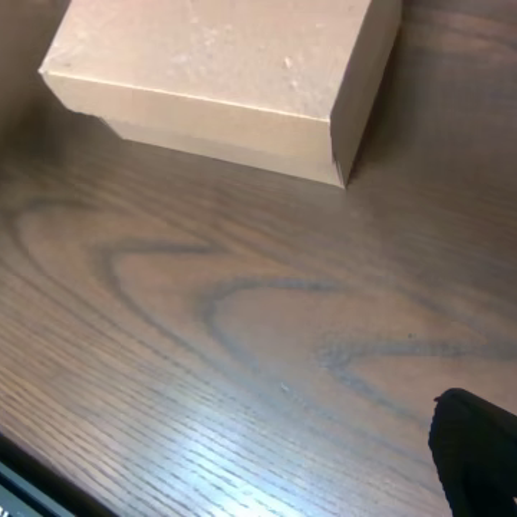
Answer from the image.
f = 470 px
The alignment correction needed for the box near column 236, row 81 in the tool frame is 1.4cm to the right and 5.3cm up.
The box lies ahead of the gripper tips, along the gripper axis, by 19.1cm.
